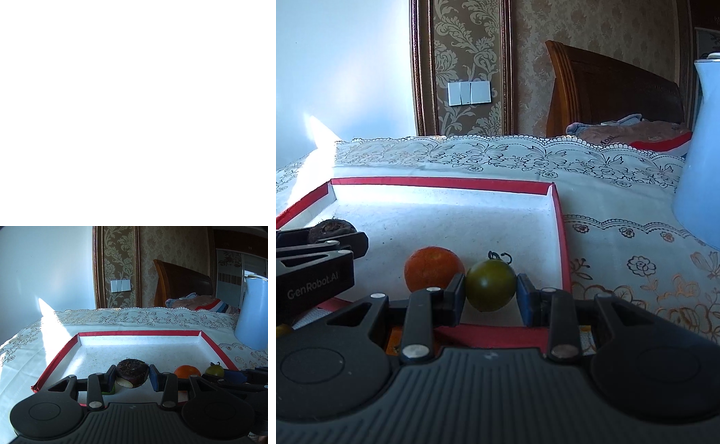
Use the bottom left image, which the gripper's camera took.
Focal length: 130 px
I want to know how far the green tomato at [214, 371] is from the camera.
14.9 cm
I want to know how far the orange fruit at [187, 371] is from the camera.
16.5 cm
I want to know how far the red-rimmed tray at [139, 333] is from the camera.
29.2 cm
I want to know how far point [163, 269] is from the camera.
106.4 cm
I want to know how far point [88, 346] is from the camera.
29.4 cm
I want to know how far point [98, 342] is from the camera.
29.5 cm
